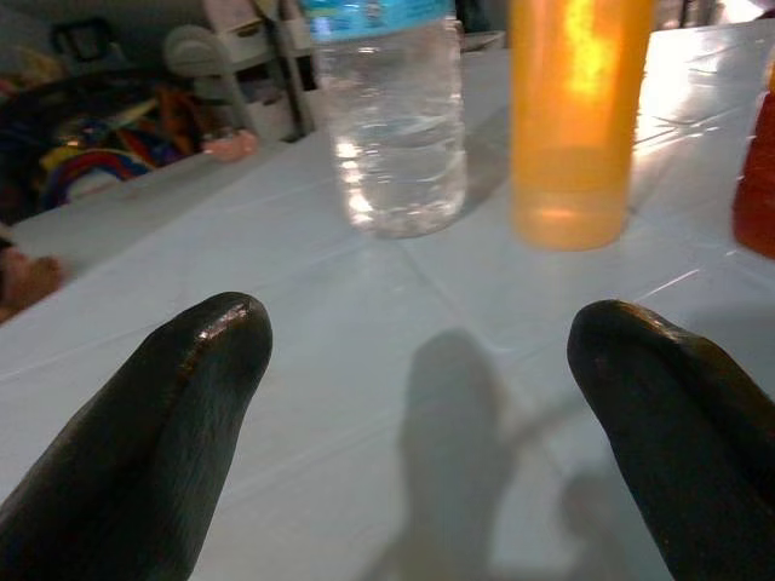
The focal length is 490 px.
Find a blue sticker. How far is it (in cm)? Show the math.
Pixel: (334, 18)
Opposite edges: (309, 21), (431, 21)
Span in the image = 431 - 309 = 122 px
True span ≈ 5.3 cm
Distance = focal length * true span / span in the image = 490 * 5.3 / 122 = 21.3 cm
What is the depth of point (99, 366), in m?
0.219
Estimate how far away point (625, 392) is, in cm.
8.5
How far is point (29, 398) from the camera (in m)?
0.207
